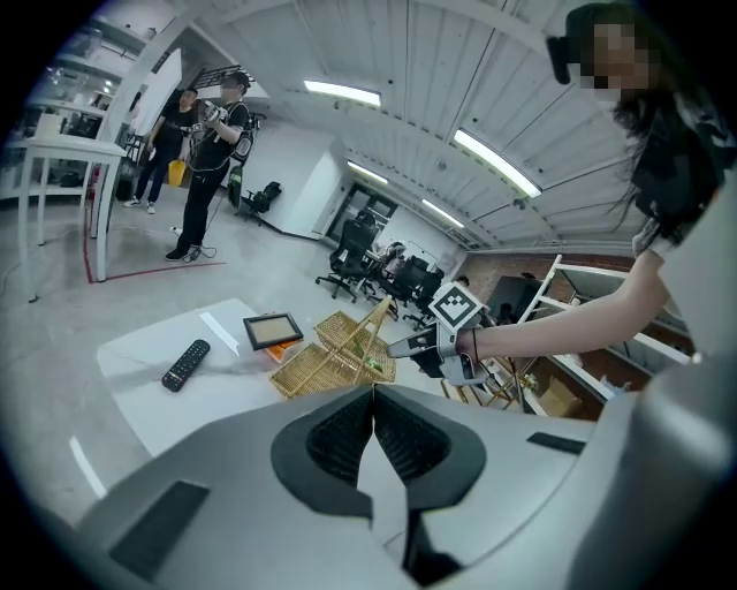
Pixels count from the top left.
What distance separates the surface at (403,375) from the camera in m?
1.62 m

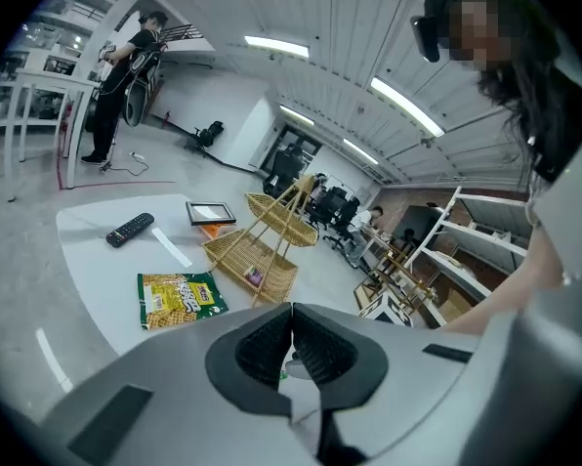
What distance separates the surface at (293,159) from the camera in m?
2.00 m

